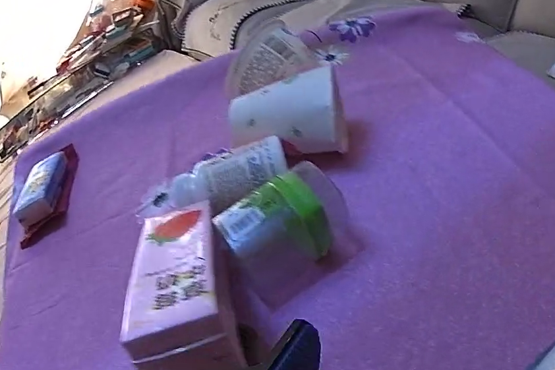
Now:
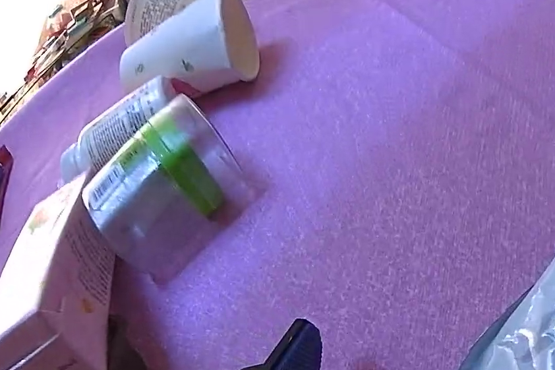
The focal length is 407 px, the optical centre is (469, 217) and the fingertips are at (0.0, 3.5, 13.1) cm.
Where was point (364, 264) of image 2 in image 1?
[446, 310]
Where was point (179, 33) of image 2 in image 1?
[290, 101]
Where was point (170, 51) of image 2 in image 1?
[282, 115]
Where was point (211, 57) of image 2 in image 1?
[319, 130]
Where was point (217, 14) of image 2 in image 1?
[329, 96]
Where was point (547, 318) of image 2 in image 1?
out of view
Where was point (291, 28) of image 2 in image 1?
[372, 109]
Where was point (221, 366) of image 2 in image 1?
out of view
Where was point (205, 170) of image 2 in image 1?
[327, 225]
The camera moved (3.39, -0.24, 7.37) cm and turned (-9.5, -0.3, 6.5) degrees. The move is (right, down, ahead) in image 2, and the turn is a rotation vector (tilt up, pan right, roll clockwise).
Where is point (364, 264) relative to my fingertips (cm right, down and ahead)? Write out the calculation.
In image 1: (446, 310)
Lens distortion: small
Without the rotation = (446, 310) rotated by (9.5, 0.3, -6.5) degrees = (455, 243)
Disparity in x = 455 − 364 = 91 px
Pixels from centre = 455 − 469 = -14 px
Depth = (focal length × move right − pixels from centre × move ahead) ÷ disparity = (407 × 3.39 − (-14) × 7.37) ÷ 91 = (1379.73 − (-103.18)) ÷ 91 = 1482.91 ÷ 91 = 16.3 cm
Right of the camera = (x − centre x) × depth ÷ focal length = (364 − 469) × 16.3 ÷ 407 = -4.2 cm
Down from the camera = (y − centre y) × depth ÷ focal length = (264 − 217) × 16.3 ÷ 407 = 1.9 cm
From the fingertips = (right, down, depth) − fingertips = (-4.2, 1.9, 16.3) − (0.0, 3.5, 13.1) = (-4.2, -1.6, 3.2) cm
Between the fingers? no
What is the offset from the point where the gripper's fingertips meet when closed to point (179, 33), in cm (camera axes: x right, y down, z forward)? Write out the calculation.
In image 1: (290, 101)
Lens distortion: too large to triangulate
Depth ≈ 17.7 cm
Right of the camera ≈ -17.2 cm
Down from the camera ≈ -10.9 cm
From the fingertips = (right, down, depth) − fingertips = (-17.2, -10.9, 17.7) − (0.0, 3.5, 13.1) = (-17.2, -14.4, 4.6) cm
Between the fingers? no
